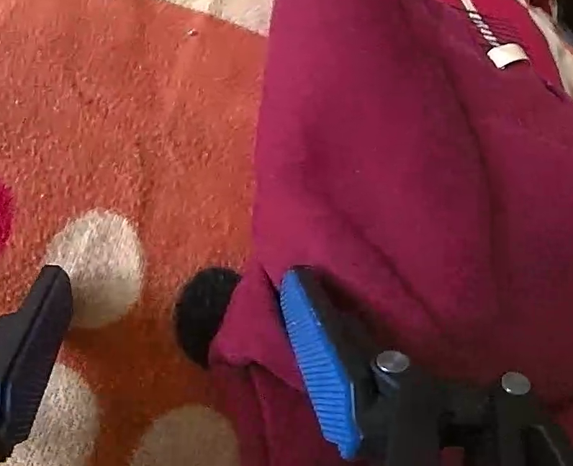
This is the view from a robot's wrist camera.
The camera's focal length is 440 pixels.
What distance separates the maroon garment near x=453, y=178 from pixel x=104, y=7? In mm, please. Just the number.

149

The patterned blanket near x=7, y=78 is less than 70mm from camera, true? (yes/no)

no

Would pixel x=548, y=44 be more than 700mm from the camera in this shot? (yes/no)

no

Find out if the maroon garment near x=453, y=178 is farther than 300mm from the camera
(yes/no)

no

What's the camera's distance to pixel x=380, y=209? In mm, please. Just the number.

137

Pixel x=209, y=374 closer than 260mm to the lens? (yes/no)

yes

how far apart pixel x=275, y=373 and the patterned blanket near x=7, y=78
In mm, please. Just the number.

133

